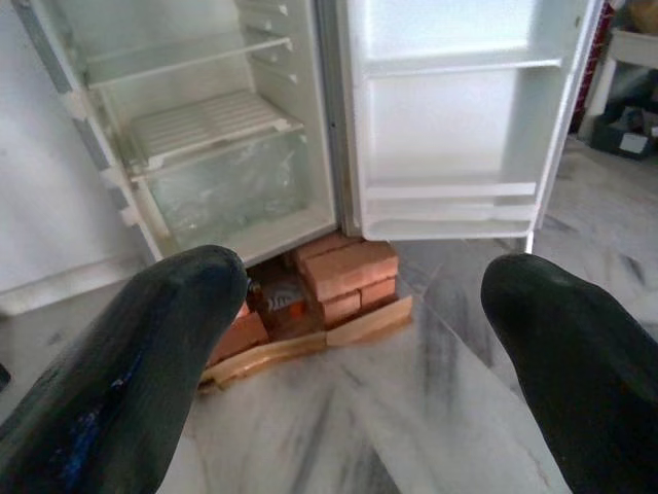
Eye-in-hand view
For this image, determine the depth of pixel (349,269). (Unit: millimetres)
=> 915 millimetres.
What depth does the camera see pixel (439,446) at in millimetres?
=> 803 millimetres.
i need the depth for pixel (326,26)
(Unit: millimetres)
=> 703 millimetres.
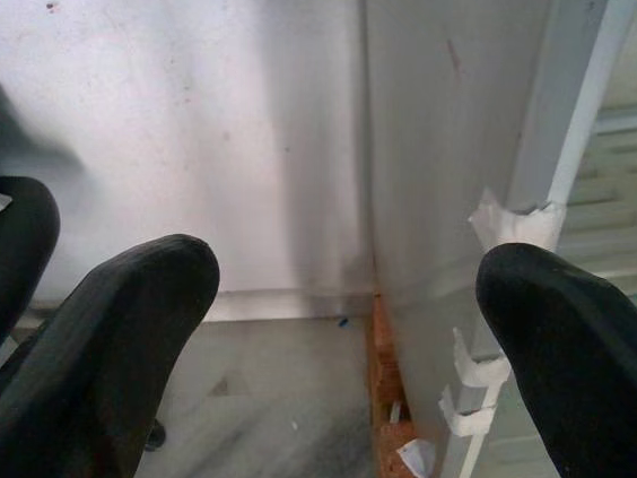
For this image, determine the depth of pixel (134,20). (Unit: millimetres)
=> 584 millimetres.
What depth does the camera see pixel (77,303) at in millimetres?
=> 66 millimetres.
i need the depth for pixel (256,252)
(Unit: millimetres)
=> 865 millimetres.
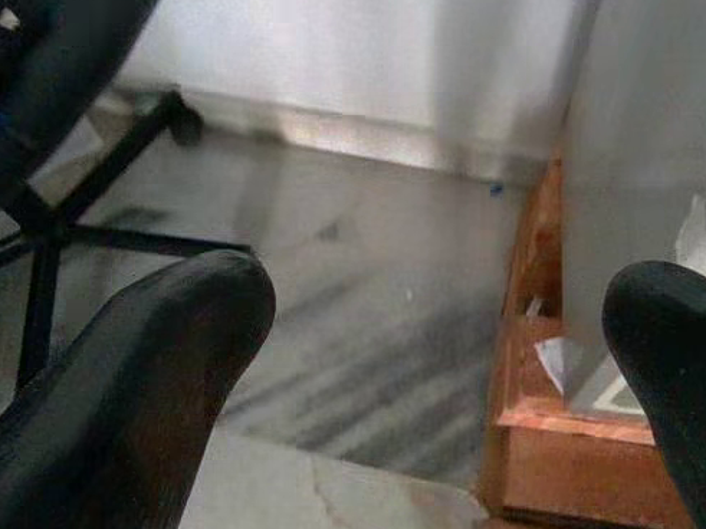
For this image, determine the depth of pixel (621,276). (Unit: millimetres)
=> 95 millimetres.
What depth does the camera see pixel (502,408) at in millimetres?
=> 651 millimetres.
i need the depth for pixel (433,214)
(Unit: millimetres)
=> 916 millimetres.
